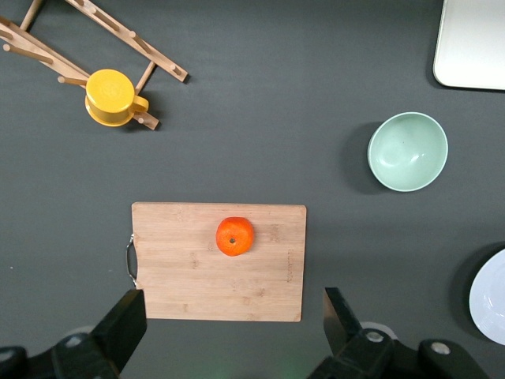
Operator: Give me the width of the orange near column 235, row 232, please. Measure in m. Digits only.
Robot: 0.067
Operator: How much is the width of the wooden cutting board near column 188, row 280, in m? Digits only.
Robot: 0.329
